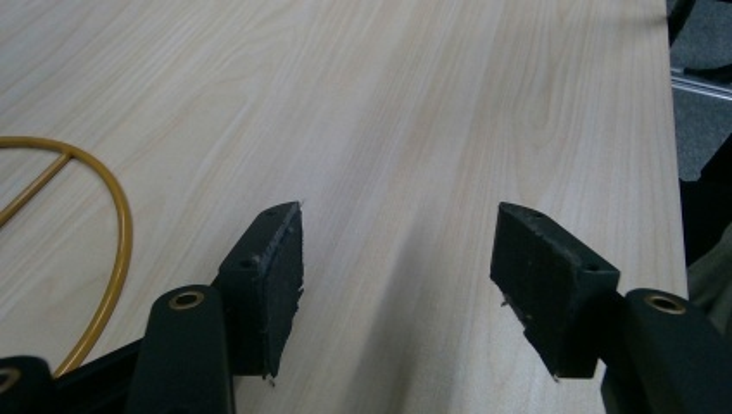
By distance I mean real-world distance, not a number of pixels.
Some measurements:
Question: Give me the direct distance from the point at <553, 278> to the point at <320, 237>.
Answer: 0.112 meters

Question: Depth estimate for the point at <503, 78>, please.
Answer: 0.224 meters

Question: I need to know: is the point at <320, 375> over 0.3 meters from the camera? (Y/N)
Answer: N

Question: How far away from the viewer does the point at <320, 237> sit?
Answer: 0.172 meters

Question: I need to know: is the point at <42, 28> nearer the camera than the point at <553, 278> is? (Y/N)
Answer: N

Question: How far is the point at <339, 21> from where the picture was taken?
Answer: 0.251 meters

